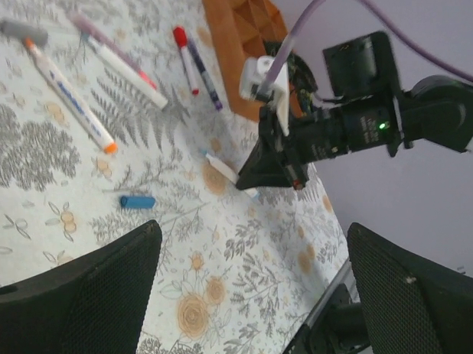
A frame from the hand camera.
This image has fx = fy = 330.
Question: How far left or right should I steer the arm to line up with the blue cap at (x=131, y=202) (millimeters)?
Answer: left 114 millimeters

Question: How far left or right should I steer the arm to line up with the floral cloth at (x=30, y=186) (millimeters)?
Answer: left 166 millimeters

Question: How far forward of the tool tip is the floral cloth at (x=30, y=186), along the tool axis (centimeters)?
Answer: 7 centimeters

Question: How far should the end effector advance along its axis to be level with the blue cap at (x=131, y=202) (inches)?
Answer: 4 inches

